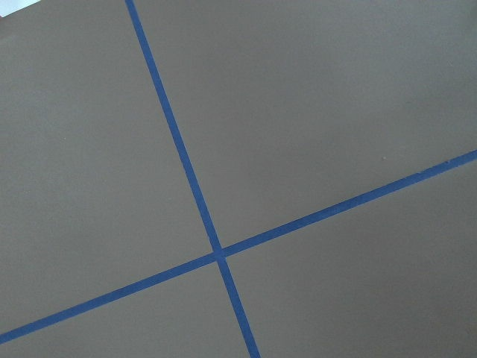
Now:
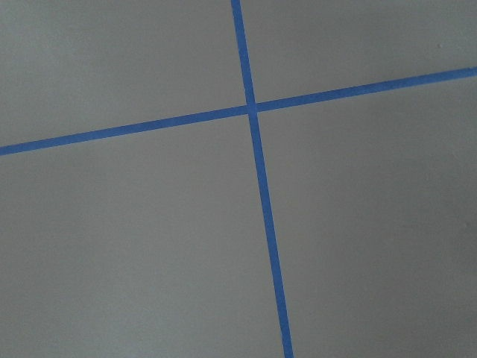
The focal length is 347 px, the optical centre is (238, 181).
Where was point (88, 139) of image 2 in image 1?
[60, 320]
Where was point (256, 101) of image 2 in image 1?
[222, 247]
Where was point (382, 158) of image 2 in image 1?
[360, 279]
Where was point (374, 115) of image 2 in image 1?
[340, 237]
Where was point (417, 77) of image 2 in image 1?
[370, 193]
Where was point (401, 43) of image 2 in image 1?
[346, 164]
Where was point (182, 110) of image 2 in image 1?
[151, 270]
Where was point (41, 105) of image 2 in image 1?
[10, 293]
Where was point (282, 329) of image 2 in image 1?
out of view
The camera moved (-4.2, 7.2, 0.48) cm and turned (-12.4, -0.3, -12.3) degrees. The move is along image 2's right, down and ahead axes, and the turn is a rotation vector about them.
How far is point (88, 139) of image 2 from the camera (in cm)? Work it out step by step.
Match in image 1: (60, 320)
Lens distortion: small
Without the rotation = (60, 320) rotated by (12.4, 0.3, 12.3) degrees = (54, 201)
Shift in y = 201 − 139 = 62 px
Pixels from centre = 201 − 181 = 20 px
Depth = (focal length × move down − pixels from centre × move ahead) ÷ shift = (347 × 7.2 − 20 × 0.48) ÷ 62 = (2498.4 − 9.6) ÷ 62 = 2488.8 ÷ 62 = 40.1 cm
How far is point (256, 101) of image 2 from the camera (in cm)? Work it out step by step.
Match in image 1: (222, 247)
Lens distortion: small
Without the rotation = (222, 247) rotated by (12.4, 0.3, 12.3) degrees = (219, 167)
Shift in y = 167 − 101 = 66 px
Pixels from centre = 167 − 181 = -14 px
Depth = (focal length × move down − pixels from centre × move ahead) ÷ shift = (347 × 7.2 − (-14) × 0.48) ÷ 66 = (2498.4 − (-6.72)) ÷ 66 = 2505.12 ÷ 66 = 38.0 cm
